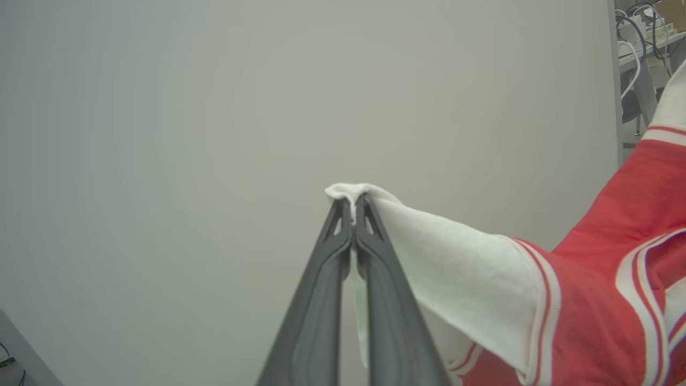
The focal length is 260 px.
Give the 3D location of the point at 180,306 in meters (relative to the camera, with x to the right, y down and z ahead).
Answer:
(-0.241, 0.183, 0.380)

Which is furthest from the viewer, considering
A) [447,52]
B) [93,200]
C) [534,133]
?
[534,133]

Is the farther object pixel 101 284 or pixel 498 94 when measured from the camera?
pixel 498 94

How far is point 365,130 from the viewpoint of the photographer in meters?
0.443

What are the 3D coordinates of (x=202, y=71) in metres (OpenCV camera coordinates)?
(-0.207, -0.166, 0.380)

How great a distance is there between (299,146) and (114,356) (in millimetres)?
425

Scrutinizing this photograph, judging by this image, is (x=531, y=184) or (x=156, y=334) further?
(x=531, y=184)

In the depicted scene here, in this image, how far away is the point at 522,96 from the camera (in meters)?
0.512

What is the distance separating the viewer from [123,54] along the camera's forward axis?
0.357 m

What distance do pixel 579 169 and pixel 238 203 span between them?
2.221ft

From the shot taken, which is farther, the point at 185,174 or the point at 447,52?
the point at 447,52

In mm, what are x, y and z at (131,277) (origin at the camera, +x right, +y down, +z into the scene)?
(-301, 135, 361)

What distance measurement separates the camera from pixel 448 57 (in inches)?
18.42

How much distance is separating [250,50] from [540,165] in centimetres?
57.7

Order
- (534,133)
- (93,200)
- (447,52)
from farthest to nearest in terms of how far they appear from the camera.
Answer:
1. (534,133)
2. (447,52)
3. (93,200)

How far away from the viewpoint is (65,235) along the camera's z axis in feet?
1.115

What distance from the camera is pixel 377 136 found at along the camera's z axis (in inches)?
17.69

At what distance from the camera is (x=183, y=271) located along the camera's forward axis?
0.375m

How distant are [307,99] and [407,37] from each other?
20.7 cm

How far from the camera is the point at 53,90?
338 millimetres

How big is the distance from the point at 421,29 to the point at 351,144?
0.778 ft

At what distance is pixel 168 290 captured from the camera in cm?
37.3
